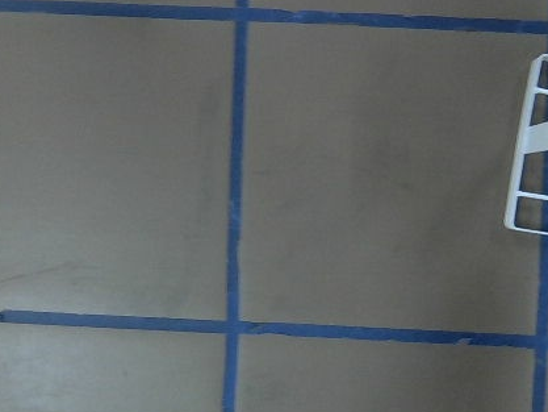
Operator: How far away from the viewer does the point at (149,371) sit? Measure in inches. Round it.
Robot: 19 inches.
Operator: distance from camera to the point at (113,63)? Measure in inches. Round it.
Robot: 19 inches.
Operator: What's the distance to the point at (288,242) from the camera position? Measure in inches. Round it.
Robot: 19 inches.
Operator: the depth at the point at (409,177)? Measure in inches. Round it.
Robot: 18 inches.
